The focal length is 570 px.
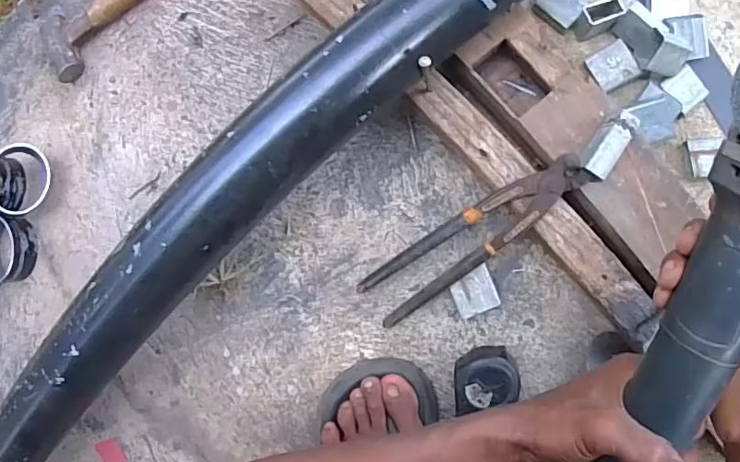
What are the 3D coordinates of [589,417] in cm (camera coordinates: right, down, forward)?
(11.4, 9.7, 26.9)

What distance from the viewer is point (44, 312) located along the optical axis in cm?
54.6

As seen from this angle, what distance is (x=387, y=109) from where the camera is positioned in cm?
50.9

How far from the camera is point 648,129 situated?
17.06 inches

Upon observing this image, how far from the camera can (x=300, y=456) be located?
31.9cm

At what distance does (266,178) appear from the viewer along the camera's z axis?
1.318 ft

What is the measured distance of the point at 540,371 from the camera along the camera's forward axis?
1.578 ft

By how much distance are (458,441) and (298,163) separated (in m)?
0.221

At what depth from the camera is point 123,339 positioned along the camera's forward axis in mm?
427

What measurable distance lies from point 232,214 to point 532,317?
0.270m

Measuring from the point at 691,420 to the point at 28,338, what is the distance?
0.630 meters

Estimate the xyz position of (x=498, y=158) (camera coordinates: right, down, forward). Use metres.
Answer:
(0.101, -0.058, 0.442)

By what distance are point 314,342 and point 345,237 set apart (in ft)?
0.326

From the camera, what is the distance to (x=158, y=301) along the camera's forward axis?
1.384 ft

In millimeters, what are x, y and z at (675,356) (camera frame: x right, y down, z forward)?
(160, 64, 262)

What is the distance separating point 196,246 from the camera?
1.336 feet
